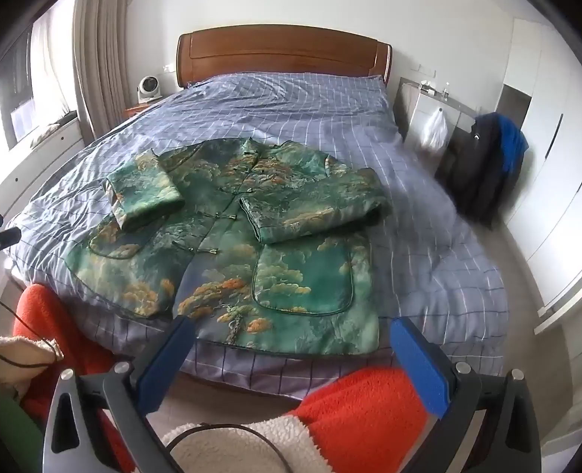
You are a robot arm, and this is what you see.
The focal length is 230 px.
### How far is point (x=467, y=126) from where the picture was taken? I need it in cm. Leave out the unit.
127.7

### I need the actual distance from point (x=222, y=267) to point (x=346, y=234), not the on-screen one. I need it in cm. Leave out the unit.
20.5

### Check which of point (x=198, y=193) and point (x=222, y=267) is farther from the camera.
point (x=198, y=193)

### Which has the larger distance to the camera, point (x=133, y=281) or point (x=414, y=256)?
point (x=414, y=256)

